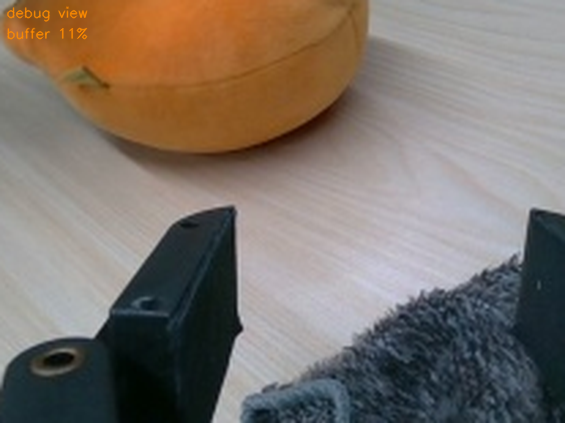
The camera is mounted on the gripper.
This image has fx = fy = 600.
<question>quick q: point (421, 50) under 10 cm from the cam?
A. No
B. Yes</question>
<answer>A.</answer>
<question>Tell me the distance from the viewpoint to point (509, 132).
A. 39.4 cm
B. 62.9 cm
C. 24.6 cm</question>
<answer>C.</answer>
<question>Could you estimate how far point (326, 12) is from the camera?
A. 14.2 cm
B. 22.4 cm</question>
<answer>B.</answer>
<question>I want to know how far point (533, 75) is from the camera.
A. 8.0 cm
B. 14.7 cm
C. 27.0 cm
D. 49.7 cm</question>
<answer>C.</answer>
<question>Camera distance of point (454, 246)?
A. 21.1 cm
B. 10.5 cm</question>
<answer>A.</answer>
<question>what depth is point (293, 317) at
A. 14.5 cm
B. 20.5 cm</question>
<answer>B.</answer>
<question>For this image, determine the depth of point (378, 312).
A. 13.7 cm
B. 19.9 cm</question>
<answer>B.</answer>
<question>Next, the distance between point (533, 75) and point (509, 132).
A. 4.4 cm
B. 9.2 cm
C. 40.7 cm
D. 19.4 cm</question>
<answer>A.</answer>
